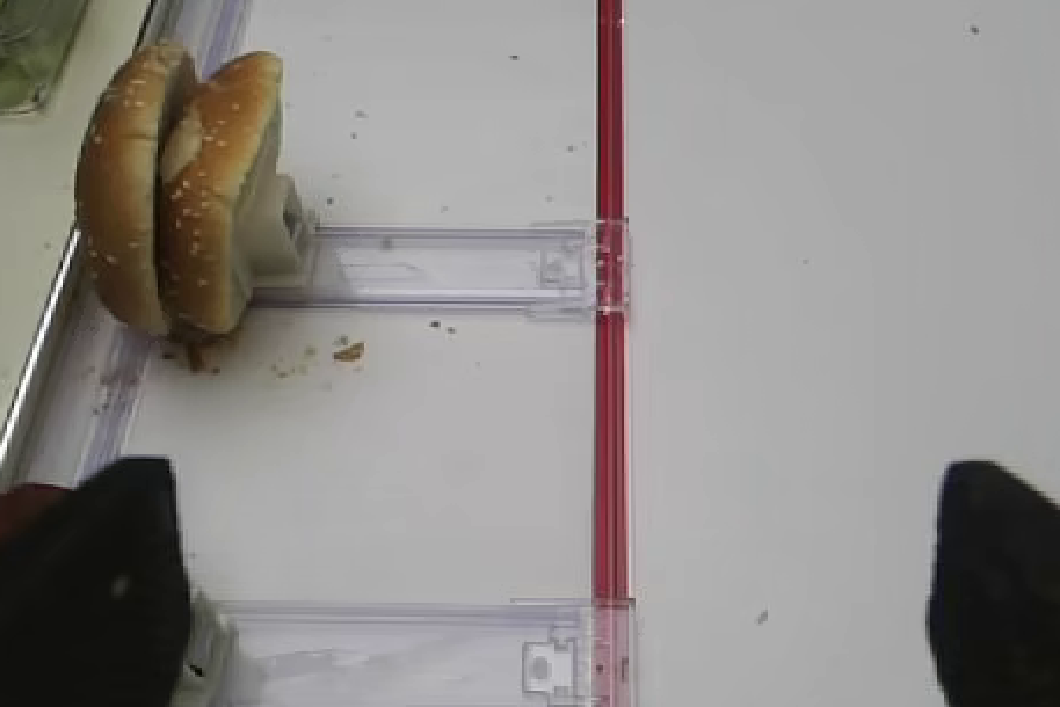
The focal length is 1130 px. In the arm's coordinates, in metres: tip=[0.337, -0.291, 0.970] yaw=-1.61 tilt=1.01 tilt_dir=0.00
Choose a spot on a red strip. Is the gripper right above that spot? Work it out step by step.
Red strip: pixel (613, 548)
Where the gripper would land: below the picture
Offset right in the picture ≈ 0.004 m
Offset up in the picture ≈ 0.084 m
Picture right, in the arm's axes = (cos(yaw), sin(yaw)) = (cos(-1.61), sin(-1.61)) = (-0.039, -0.999)
Picture up, in the arm's axes = (-sin(yaw), cos(yaw)) = (0.999, -0.039)
Move = offset right × picture right + offset up × picture up = 0.004 × (-0.039, -0.999) + 0.084 × (0.999, -0.039) = (0.084, -0.007) m
New position = tip + move = (0.337, -0.291) + (0.084, -0.007) = (0.421, -0.298) m
Length of the move = √(0.084² + (-0.007)²) = 0.084 m
Lined up (within 0.02 m)? 0.084 ≥ 0.02, so no
